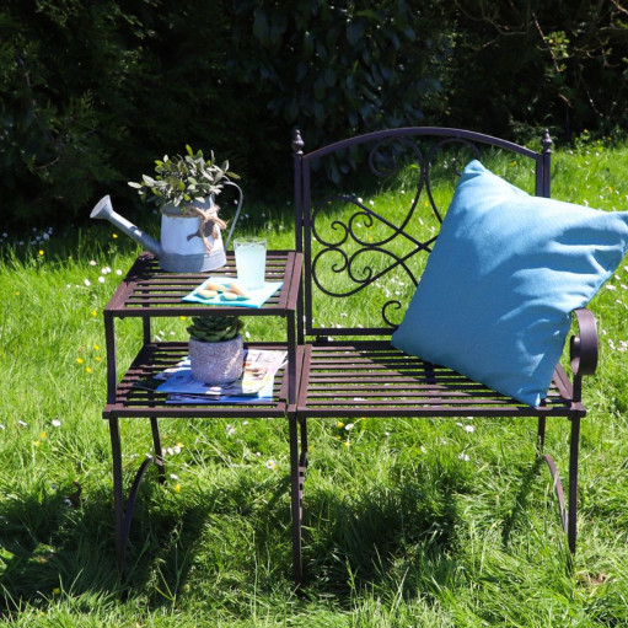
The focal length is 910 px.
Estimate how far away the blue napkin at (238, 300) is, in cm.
215.6
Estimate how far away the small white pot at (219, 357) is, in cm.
224.4
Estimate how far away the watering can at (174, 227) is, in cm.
232.8
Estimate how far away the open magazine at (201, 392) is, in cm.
224.3
